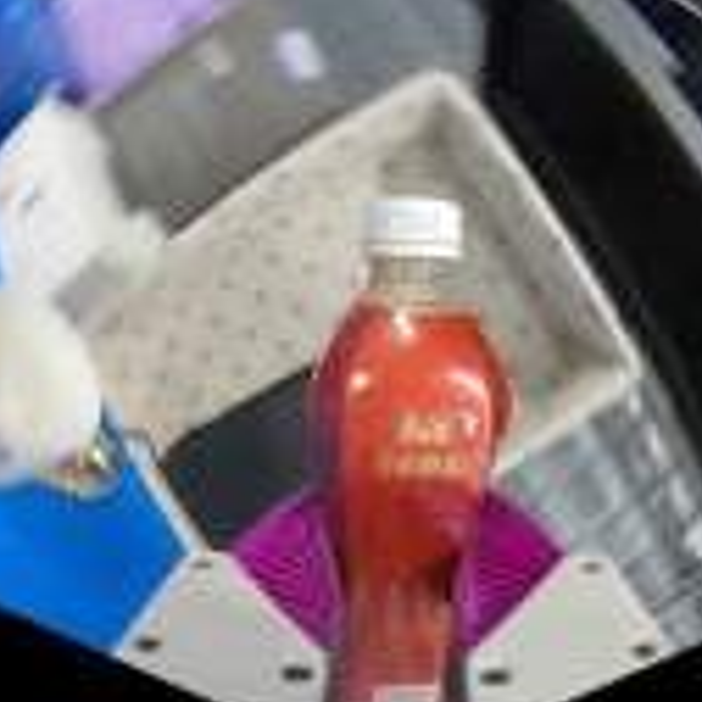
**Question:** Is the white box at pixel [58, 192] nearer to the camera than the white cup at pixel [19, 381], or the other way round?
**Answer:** The white cup

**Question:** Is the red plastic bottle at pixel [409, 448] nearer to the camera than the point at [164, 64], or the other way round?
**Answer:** The red plastic bottle at pixel [409, 448]

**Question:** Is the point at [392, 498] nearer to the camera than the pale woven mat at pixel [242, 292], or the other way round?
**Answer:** The point at [392, 498]

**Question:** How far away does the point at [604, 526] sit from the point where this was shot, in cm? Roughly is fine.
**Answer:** Approximately 38 cm

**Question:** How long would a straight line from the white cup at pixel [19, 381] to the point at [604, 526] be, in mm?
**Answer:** Approximately 461 mm

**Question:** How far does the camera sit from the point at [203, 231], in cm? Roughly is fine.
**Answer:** Approximately 33 cm

